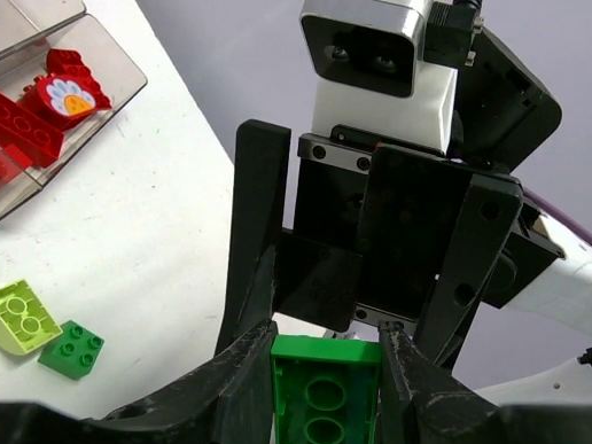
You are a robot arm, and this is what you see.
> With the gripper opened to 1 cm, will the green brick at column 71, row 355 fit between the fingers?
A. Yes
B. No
B
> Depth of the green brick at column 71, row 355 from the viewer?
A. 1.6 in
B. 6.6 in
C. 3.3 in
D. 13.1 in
D
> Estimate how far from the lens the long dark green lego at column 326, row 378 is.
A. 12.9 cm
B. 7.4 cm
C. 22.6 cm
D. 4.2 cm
A
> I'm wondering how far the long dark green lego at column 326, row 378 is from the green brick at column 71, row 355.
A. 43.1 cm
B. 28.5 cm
B
